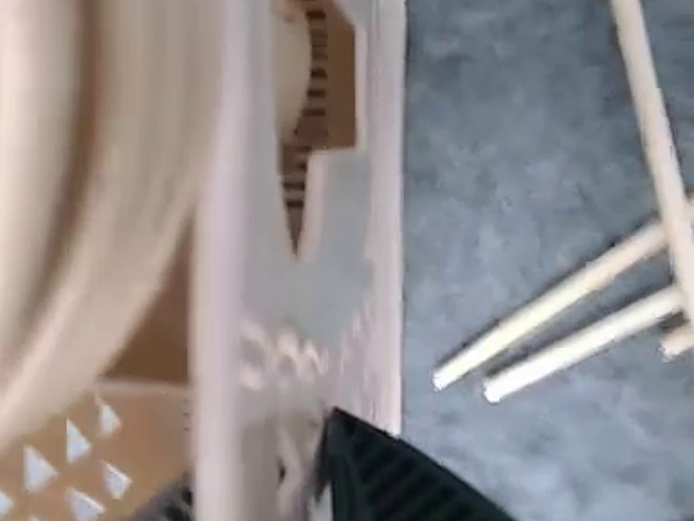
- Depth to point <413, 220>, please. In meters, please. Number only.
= 0.212
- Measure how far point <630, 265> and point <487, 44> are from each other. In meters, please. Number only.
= 0.065
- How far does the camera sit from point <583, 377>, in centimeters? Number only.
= 20.7
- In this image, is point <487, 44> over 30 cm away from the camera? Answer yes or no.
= No
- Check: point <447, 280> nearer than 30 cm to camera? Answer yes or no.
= Yes
